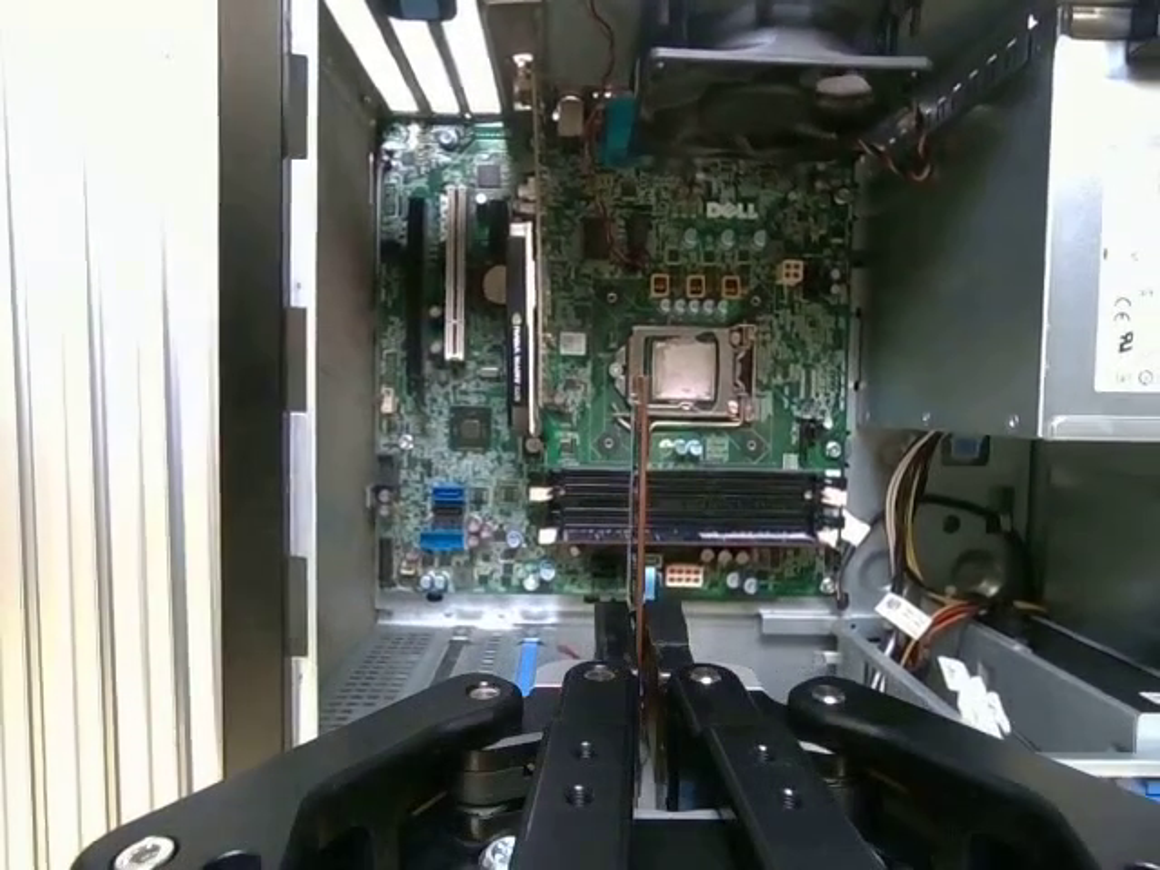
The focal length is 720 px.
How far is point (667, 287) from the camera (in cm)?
36.3
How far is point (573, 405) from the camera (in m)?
0.374
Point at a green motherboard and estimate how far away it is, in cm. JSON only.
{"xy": [695, 276], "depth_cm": 36.5}
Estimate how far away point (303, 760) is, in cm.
9.2
